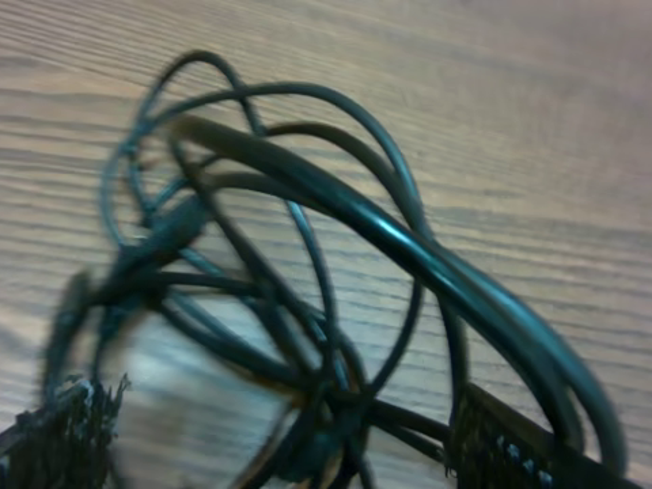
Looking at this photo, what's the depth of point [30, 405]? No need to be exact. Write numbers in words. Fifteen centimetres.
Does point [368, 135] appear closer to the camera than point [241, 280] in this picture? No.
What's the spatial distance between point [416, 379] and point [241, 280]? No need to be exact. Write numbers in words. Eight centimetres.
Report the depth value at point [639, 285]. No need to be exact. Write numbers in words. Twenty-four centimetres.
Point [467, 63] — depth? No need to be exact. Write numbers in words. Twenty-seven centimetres.
Checking: how far is point [227, 245] from my camera right now? No need to be exact. Write numbers in words. Nineteen centimetres.
If I'm looking through this camera, how far away is point [416, 379]? No need to be exact. Write numbers in words. Nineteen centimetres.
